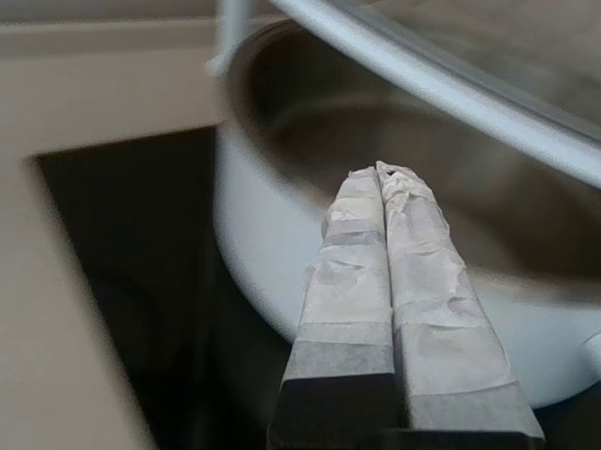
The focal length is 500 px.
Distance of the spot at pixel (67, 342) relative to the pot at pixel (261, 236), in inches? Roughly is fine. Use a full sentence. The distance of the pot at pixel (261, 236) from the spot at pixel (67, 342) is about 5 inches.
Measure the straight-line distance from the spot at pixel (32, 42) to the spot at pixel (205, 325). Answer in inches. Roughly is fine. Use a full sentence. Measured point to point, the spot at pixel (32, 42) and the spot at pixel (205, 325) are 15 inches apart.
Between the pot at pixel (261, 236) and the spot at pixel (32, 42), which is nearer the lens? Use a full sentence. In the depth comparison of the spot at pixel (32, 42) and the pot at pixel (261, 236), the closer one is the pot at pixel (261, 236).
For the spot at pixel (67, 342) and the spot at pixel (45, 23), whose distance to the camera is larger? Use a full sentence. Between the spot at pixel (67, 342) and the spot at pixel (45, 23), the greater distance from the camera belongs to the spot at pixel (45, 23).
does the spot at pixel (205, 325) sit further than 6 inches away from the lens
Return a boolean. true
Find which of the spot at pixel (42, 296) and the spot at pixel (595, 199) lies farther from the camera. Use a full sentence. Checking the spot at pixel (42, 296) against the spot at pixel (595, 199), the farther from the camera turns out to be the spot at pixel (595, 199).
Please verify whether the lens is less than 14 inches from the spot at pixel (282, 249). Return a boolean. true
